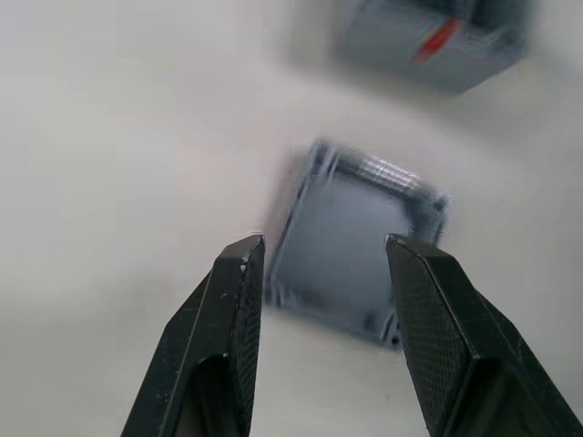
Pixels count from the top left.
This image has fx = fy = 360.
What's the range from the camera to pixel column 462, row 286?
around 6.8 centimetres
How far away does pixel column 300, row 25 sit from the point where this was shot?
around 17.7 centimetres
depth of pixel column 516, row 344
around 5.9 centimetres
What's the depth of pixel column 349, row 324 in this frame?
around 16.2 centimetres
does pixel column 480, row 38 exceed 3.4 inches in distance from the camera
yep
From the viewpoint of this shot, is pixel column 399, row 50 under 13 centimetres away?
nope
